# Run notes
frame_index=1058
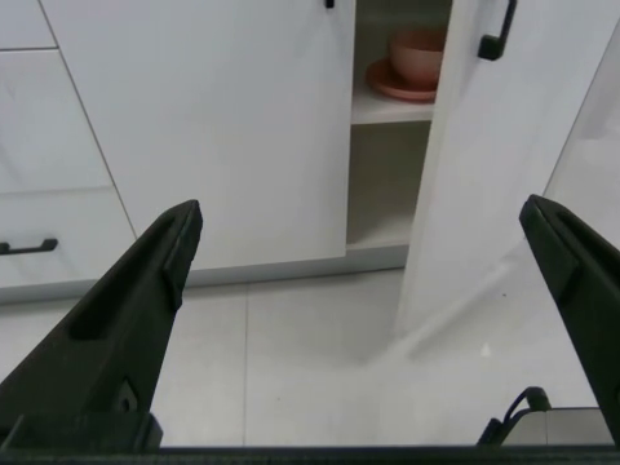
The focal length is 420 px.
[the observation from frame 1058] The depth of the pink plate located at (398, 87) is 712 mm.
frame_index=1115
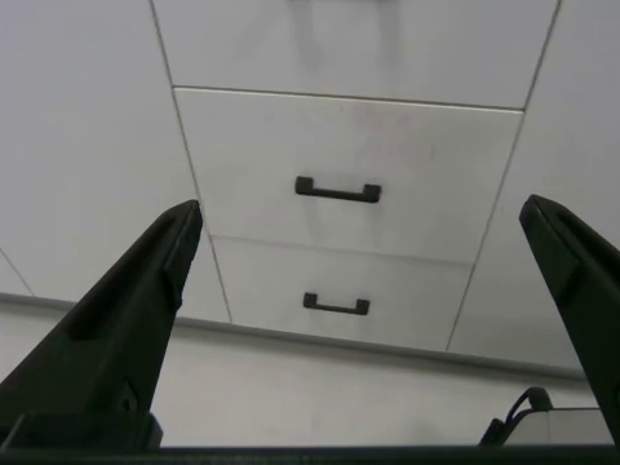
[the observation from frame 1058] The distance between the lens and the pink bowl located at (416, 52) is 680 mm.
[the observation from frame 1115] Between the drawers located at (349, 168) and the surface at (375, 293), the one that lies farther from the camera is the surface at (375, 293).
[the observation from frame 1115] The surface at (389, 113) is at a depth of 427 mm.
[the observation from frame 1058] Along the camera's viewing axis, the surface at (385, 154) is 1040 mm out.
